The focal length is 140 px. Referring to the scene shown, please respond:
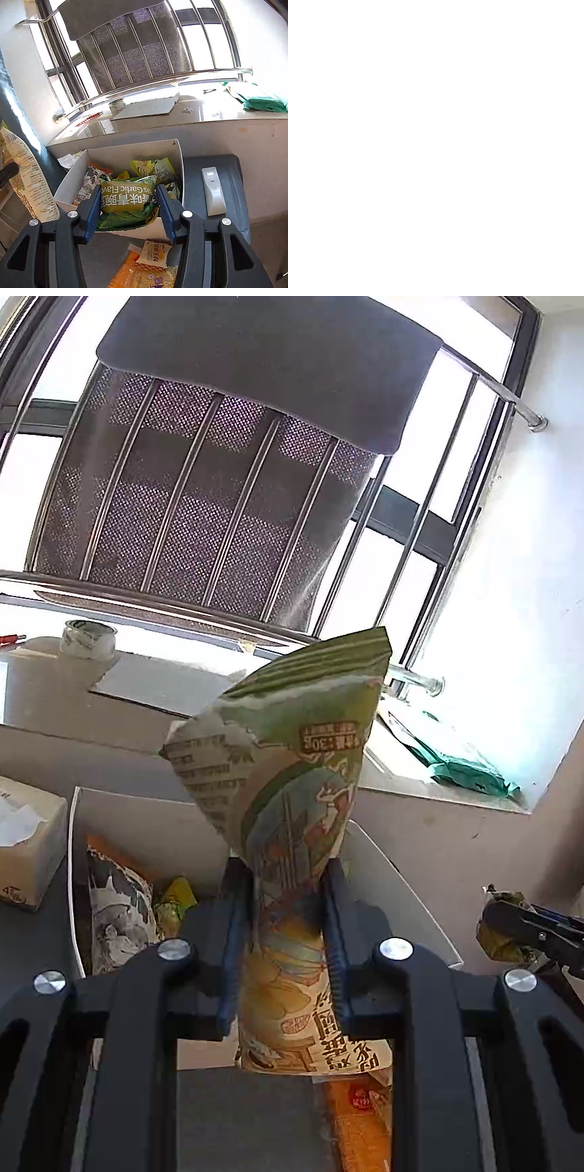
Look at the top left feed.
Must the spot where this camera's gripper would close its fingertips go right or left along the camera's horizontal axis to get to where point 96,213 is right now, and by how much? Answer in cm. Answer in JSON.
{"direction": "left", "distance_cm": 2.0}

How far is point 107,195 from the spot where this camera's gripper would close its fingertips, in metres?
0.030

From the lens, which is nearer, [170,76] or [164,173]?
[164,173]

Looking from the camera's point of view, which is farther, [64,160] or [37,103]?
[37,103]

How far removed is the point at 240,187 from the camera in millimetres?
276

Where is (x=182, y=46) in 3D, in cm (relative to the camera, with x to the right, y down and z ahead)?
(22.7, -53.4, 58.7)

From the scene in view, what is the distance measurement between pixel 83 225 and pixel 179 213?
0.197 feet

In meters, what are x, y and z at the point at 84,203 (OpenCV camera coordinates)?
(-0.041, 0.042, 0.083)

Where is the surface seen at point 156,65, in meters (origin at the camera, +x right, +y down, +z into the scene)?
(0.083, -0.449, 0.688)

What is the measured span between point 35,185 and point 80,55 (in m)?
0.997

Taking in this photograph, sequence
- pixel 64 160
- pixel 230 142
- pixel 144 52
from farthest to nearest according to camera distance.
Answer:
pixel 144 52
pixel 64 160
pixel 230 142

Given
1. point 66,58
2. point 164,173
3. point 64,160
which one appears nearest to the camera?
point 164,173

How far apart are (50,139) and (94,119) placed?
32.4 centimetres

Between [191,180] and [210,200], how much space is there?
98 mm

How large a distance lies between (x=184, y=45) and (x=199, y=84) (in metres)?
0.258

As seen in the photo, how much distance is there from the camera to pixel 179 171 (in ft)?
1.060

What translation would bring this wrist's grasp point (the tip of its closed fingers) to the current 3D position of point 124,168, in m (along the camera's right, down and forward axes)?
(-0.045, 0.031, 0.285)

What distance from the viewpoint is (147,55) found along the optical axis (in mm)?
663

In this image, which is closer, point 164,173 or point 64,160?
point 164,173

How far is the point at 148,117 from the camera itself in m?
0.491

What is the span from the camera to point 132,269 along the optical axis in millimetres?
167

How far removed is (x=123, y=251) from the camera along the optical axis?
224 millimetres

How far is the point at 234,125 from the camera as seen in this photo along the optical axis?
1.090 feet

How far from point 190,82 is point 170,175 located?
721 mm

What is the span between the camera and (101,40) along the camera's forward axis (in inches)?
25.11

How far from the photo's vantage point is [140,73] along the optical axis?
2.426 ft

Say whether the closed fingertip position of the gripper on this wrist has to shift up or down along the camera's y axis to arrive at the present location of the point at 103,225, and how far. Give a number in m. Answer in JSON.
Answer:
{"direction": "down", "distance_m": 0.020}
